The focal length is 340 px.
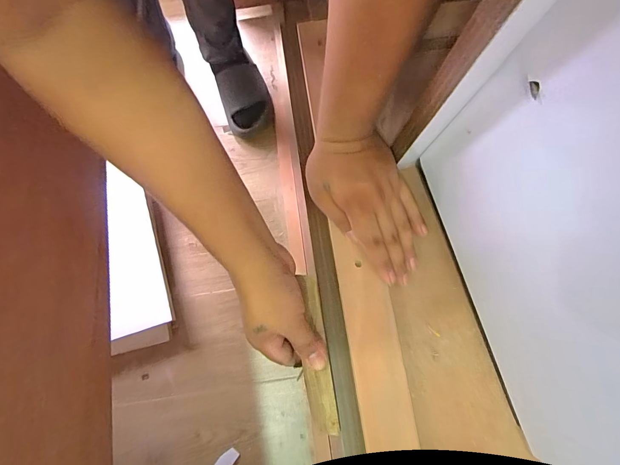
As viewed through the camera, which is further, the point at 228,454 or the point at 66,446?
the point at 228,454

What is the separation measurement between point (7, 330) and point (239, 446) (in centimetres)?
56.5

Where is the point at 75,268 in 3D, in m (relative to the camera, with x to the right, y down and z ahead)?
(-0.239, 0.037, 0.347)

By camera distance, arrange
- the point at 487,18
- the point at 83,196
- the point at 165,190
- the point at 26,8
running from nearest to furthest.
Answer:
1. the point at 487,18
2. the point at 26,8
3. the point at 165,190
4. the point at 83,196

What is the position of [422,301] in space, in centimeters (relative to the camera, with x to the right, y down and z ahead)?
(11.9, 7.2, 35.8)

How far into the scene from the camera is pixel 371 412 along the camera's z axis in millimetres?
318

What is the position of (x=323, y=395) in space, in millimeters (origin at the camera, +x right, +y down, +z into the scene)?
(14, 160, 334)

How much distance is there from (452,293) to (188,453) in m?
0.63

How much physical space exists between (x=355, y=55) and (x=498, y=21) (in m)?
0.11

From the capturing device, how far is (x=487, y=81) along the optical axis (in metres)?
0.22

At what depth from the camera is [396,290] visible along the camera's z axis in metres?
0.36

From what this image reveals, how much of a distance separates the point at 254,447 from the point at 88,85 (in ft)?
2.31

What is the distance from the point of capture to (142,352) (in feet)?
2.36

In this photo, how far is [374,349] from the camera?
0.33m

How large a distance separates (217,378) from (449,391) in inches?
21.31

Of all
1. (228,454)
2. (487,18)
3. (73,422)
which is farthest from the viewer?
(228,454)

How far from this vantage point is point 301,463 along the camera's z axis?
0.67 metres

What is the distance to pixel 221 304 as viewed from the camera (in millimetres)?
767

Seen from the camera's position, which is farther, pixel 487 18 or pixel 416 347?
pixel 416 347

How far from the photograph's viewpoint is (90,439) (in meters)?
0.33

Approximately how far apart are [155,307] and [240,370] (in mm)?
226

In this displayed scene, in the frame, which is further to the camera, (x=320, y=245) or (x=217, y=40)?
(x=217, y=40)

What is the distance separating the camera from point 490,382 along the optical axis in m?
0.34
